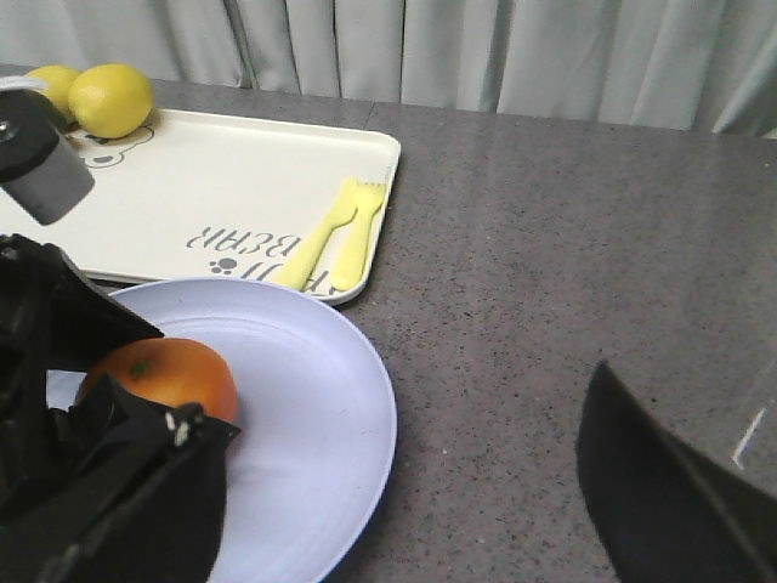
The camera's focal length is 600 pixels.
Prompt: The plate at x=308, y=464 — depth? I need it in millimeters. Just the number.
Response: 311

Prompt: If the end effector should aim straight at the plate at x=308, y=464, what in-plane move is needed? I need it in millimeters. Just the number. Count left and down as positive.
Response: [+43, +129]

